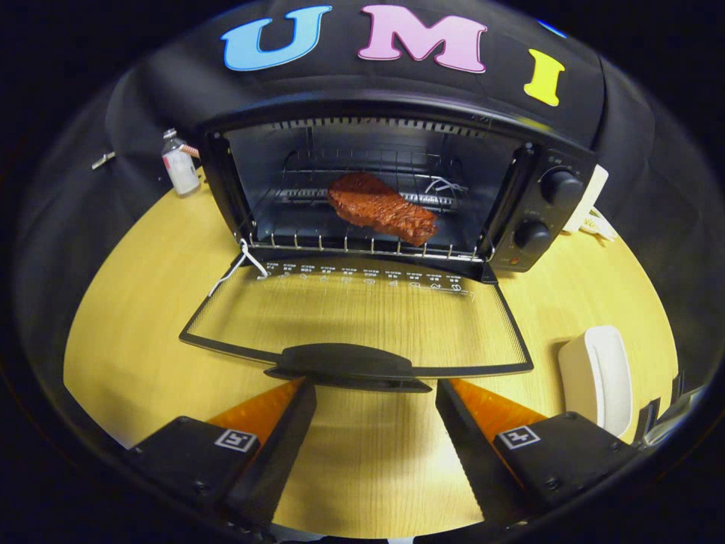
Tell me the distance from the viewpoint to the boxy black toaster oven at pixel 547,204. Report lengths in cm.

15.3 cm

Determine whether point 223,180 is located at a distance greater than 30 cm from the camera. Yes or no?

No

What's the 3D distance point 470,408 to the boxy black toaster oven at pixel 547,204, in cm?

18.1 cm

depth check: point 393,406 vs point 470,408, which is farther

Point 393,406

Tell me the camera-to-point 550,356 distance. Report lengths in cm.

17.8 cm

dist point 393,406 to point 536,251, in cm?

20.0 cm

